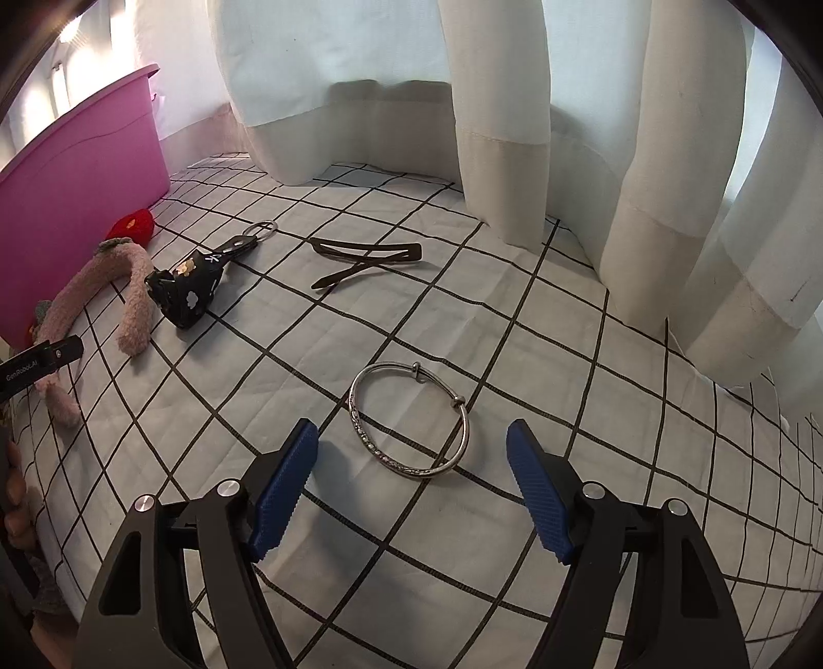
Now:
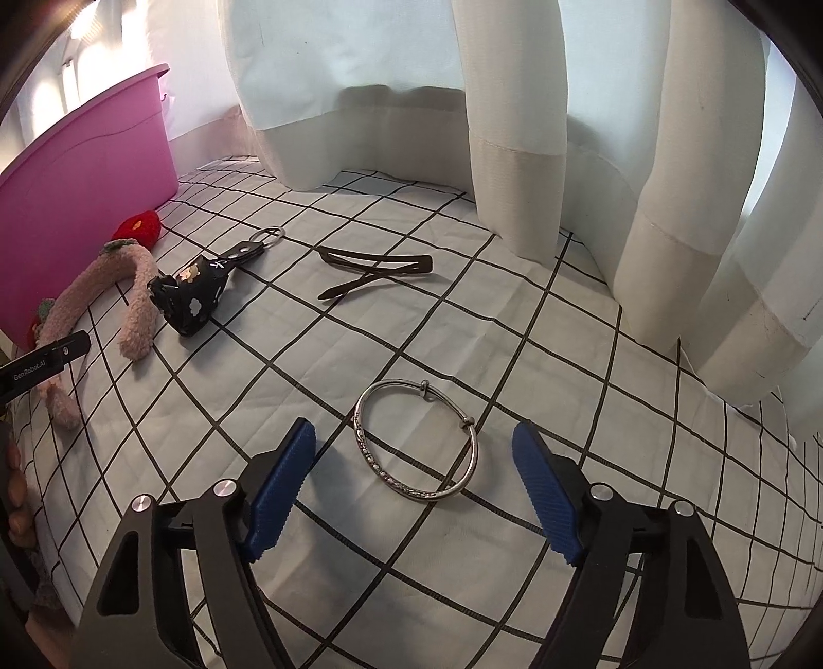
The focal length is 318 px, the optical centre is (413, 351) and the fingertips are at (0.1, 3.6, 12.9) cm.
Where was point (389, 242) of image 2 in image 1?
[379, 232]
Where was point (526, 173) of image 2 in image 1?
[512, 163]
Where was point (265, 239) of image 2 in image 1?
[258, 232]
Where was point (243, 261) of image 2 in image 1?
[237, 254]
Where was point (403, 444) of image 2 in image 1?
[397, 423]
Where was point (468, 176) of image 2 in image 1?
[455, 166]
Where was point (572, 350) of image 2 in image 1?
[559, 331]
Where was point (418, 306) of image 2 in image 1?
[409, 292]
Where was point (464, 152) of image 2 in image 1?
[451, 143]
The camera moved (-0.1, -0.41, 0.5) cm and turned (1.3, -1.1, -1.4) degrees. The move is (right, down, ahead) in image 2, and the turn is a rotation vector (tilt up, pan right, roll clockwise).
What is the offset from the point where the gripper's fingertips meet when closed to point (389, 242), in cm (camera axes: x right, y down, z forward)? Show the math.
Same point in image 1: (379, 232)
Lens distortion: small
Corrected for the turn = (379, 232) rotated by (-1.3, 1.1, 1.4) degrees = (388, 240)
Shift in y = 240 - 242 = -2 px, too small to triangulate
Depth: about 19.3 cm
Right of the camera: about -1.6 cm
Down from the camera: about -6.9 cm
From the fingertips = (right, down, depth) - fingertips = (-1.6, -6.9, 19.3) - (0.1, 3.6, 12.9) = (-1.7, -10.5, 6.4) cm
Between the fingers? no
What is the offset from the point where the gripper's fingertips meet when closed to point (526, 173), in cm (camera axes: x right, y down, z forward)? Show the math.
Same point in image 1: (512, 163)
Lens distortion: too large to triangulate
Depth: about 13.7 cm
Right of the camera: about 5.8 cm
Down from the camera: about -9.1 cm
From the fingertips = (right, down, depth) - fingertips = (5.8, -9.1, 13.7) - (0.1, 3.6, 12.9) = (5.7, -12.7, 0.8) cm
Between the fingers? no
